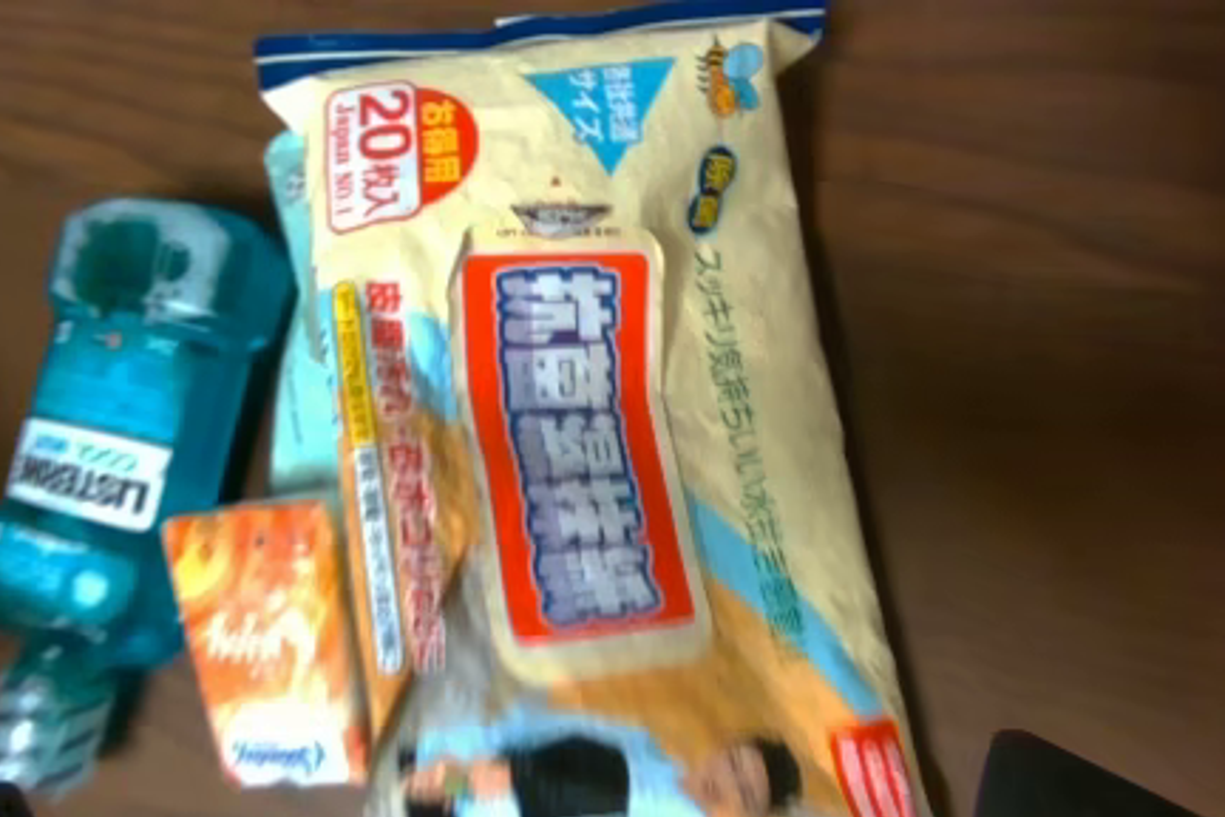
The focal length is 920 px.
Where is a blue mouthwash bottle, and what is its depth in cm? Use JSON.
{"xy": [171, 273], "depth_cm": 25.7}
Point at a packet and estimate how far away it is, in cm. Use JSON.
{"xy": [645, 738], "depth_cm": 18.1}
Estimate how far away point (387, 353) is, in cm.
18.9
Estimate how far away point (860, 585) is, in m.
0.200
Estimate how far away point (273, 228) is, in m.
0.292
